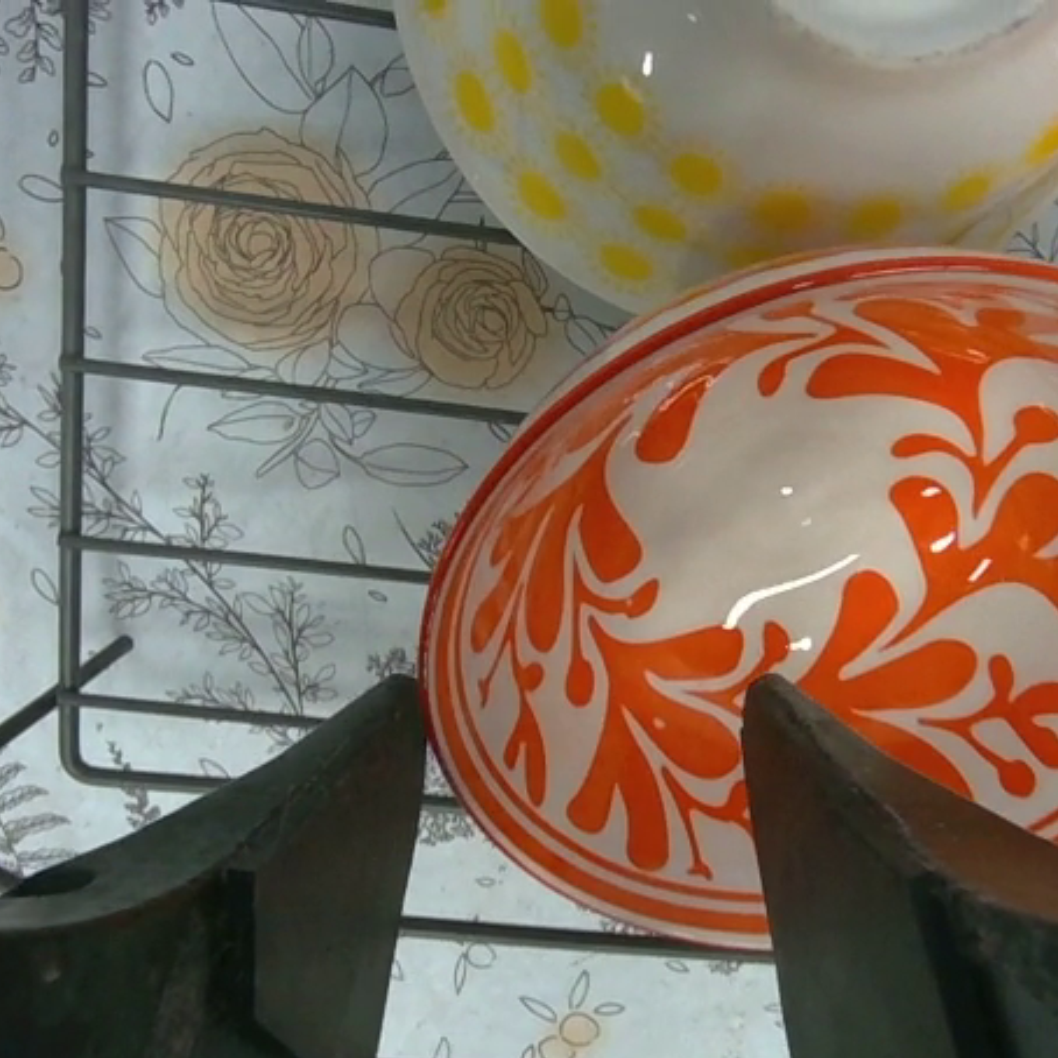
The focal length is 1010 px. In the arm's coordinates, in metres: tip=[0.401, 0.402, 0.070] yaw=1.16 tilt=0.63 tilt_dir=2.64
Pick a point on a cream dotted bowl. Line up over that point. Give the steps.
Cream dotted bowl: pixel (690, 138)
Going straight down, the gripper lands at: (582, 694)
Offset right in the image: about 0.014 m
Offset up in the image: about 0.076 m
Image right, in the arm's axes = (cos(yaw), sin(yaw)) = (cos(1.16), sin(1.16)) = (0.399, 0.917)
Image up, in the arm's axes = (-sin(yaw), cos(yaw)) = (-0.917, 0.399)
Move = offset right * image right + offset up * image up = 0.014 * (0.399, 0.917) + 0.076 * (-0.917, 0.399) = (-0.064, 0.043) m
New position = tip + move = (0.401, 0.402) + (-0.064, 0.043) = (0.337, 0.445) m
Distance to move = sqrt((-0.064)^2 + 0.043^2) = 0.077 m
Lined up before moving (within 0.02 m)? 0.077 >= 0.02, so no
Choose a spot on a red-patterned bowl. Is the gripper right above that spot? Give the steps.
Red-patterned bowl: pixel (910, 478)
Going straight down, the gripper lands at: (582, 694)
Offset right in the image: about 0.049 m
Offset up in the image: about 0.031 m
Image right, in the arm's axes = (cos(yaw), sin(yaw)) = (cos(1.16), sin(1.16)) = (0.399, 0.917)
Image up, in the arm's axes = (-sin(yaw), cos(yaw)) = (-0.917, 0.399)
Move = offset right * image right + offset up * image up = 0.049 * (0.399, 0.917) + 0.031 * (-0.917, 0.399) = (-0.009, 0.057) m
New position = tip + move = (0.401, 0.402) + (-0.009, 0.057) = (0.392, 0.459) m
Distance to move = sqrt((-0.009)^2 + 0.057^2) = 0.058 m
Lined up (within 0.02 m)? 0.058 >= 0.02, so no
